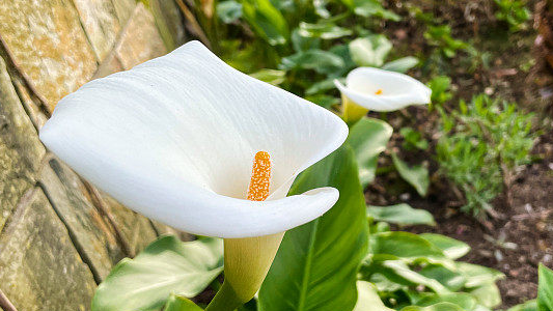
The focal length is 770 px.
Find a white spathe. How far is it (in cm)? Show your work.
Position in the image: (196, 145)
Edges: (53, 114), (335, 189)
Apparent span = √((335 - 53)² + (189 - 114)²) = 292 px
True span ≈ 13.0 cm
Distance = focal length × true span / apparent span = 770 × 13.0 / 292 = 34.3 cm
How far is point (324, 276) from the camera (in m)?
0.560
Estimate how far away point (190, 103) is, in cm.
36.8
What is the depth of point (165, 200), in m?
0.285
